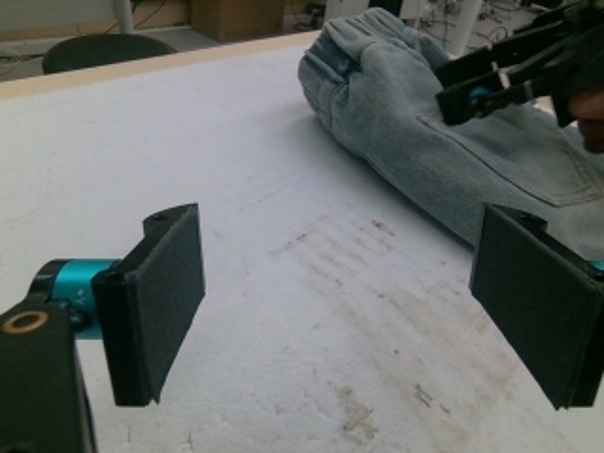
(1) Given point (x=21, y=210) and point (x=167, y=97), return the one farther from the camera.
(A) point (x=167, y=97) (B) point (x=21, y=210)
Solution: A
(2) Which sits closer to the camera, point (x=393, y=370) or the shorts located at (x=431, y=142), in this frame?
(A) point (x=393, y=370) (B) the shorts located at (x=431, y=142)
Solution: A
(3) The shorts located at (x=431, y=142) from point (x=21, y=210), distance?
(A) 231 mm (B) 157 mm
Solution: A
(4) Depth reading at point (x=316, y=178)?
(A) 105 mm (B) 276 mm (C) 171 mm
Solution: B
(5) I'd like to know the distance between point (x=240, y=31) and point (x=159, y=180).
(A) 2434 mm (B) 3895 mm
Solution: A
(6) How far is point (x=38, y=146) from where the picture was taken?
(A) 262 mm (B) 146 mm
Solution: A
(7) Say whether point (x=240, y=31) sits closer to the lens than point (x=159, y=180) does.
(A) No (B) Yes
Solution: A
